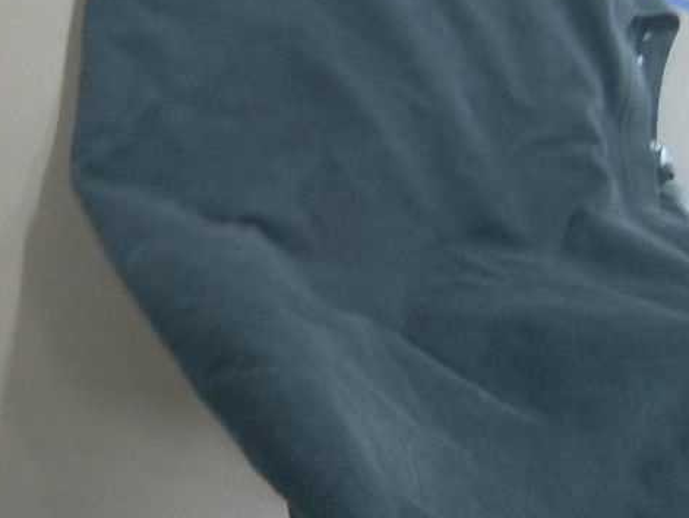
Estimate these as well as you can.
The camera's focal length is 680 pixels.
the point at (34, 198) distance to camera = 28.9 centimeters.
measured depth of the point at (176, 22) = 31.4 centimeters.
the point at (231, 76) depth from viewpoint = 31.5 centimeters.
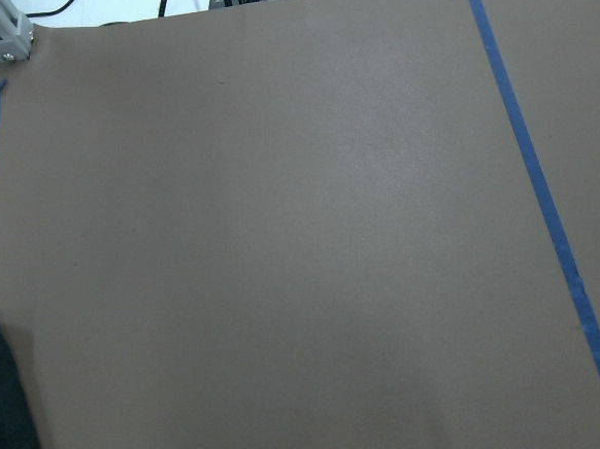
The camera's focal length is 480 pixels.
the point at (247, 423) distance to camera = 28.5 centimeters.
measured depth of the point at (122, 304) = 31.7 centimeters.
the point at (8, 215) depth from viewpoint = 34.8 centimeters.
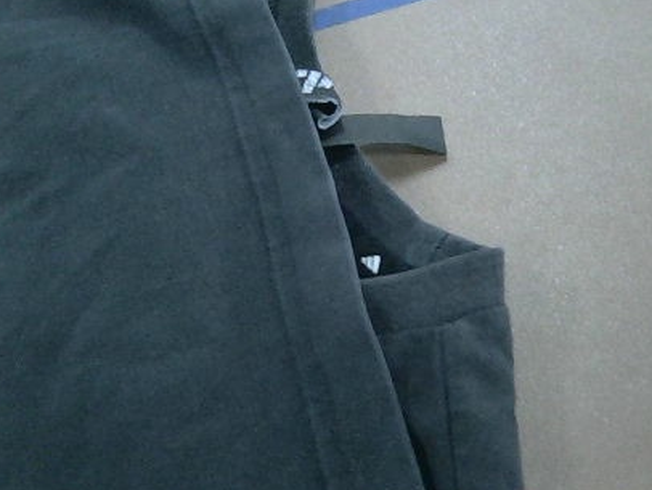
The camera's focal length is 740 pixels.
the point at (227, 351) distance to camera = 19.3 centimeters.
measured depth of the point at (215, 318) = 19.9 centimeters.
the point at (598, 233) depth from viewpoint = 20.0 centimeters.
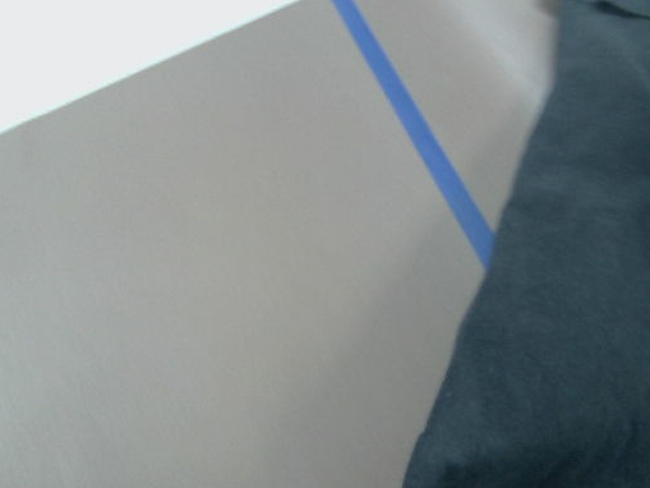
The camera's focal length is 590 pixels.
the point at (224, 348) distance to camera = 25.8 centimeters.
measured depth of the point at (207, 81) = 33.5 centimeters.
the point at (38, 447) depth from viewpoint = 26.1 centimeters.
